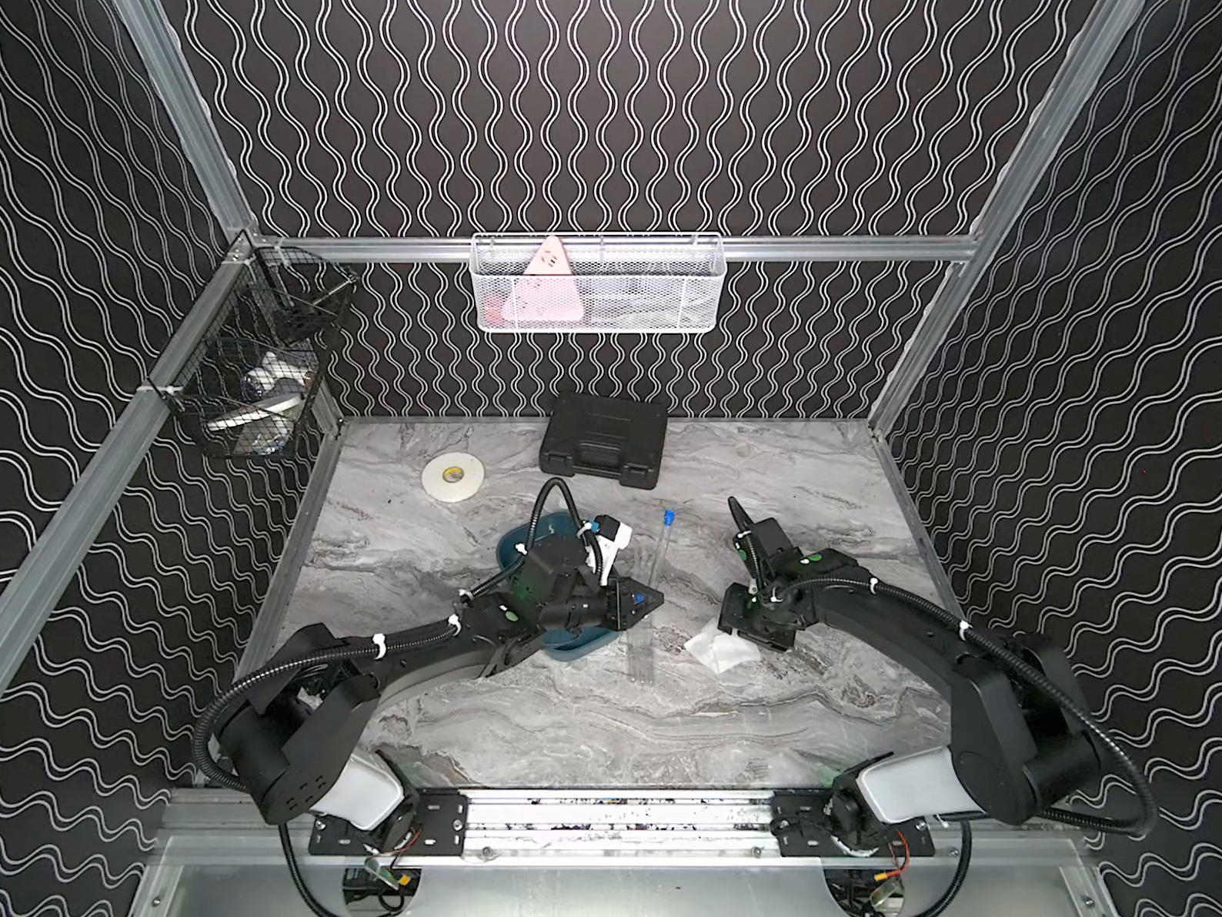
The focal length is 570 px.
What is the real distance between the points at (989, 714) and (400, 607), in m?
0.809
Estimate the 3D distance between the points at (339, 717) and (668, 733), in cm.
54.5
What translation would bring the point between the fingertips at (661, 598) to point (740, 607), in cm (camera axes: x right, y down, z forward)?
11.4, 1.6, 1.4
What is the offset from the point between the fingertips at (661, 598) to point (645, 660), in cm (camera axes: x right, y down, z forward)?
-1.0, 11.8, 10.2
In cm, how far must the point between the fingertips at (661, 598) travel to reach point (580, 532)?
15.7
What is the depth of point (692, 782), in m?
0.799
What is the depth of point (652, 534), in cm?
106.5
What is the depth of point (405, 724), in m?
0.845
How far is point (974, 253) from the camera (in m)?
0.942
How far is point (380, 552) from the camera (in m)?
1.033
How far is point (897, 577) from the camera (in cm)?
100.0
